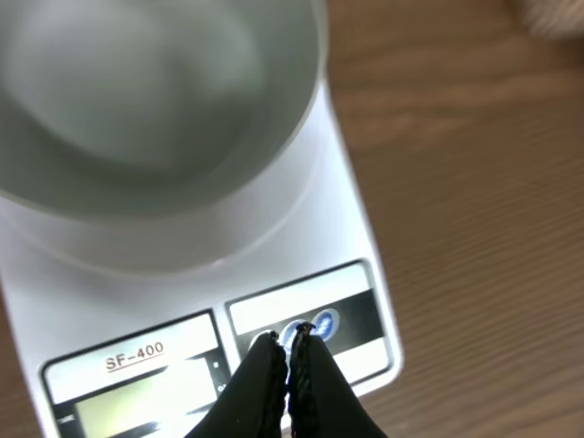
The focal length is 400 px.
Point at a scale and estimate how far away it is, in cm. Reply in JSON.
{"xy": [144, 299], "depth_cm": 16.0}
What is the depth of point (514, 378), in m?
0.218
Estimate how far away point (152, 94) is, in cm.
15.7
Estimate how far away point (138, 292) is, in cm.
15.9
